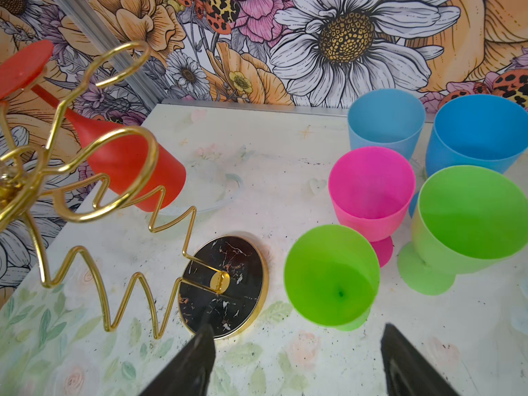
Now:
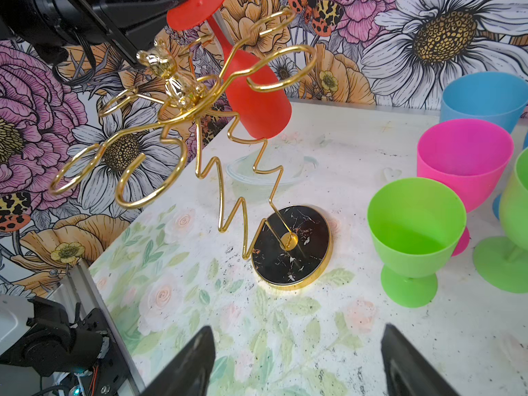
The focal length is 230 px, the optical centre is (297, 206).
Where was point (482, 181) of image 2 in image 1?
[391, 220]
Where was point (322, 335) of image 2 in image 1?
[268, 383]
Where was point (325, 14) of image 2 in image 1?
[220, 9]
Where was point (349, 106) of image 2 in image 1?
[267, 110]
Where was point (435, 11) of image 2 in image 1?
[333, 11]
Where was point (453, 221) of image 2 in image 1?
[370, 265]
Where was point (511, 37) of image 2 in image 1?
[405, 39]
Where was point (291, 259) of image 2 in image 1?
[225, 304]
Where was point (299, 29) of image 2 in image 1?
[193, 26]
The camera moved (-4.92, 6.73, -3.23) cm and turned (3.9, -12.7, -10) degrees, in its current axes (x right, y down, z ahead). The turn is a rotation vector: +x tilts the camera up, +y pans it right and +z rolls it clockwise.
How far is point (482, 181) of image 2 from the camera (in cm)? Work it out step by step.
Match in image 1: (391, 220)
Lens distortion: small
Corrected for the turn = (391, 220) rotated by (-3.9, 12.7, 10) degrees = (453, 262)
Disparity in y = 262 − 181 = 81 px
Pixels from centre = 262 − 206 = 56 px
Depth = (focal length × move down − pixels from centre × move ahead) / disparity = (230 × 6.73 − 56 × (-3.23)) / 81 = (1547.9 − (-180.88)) / 81 = 1728.78 / 81 = 21.3 cm
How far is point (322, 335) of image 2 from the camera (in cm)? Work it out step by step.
Match in image 1: (268, 383)
Lens distortion: small, but non-square pixels can throw off triangulation
Estimated depth ≈ 33.8 cm
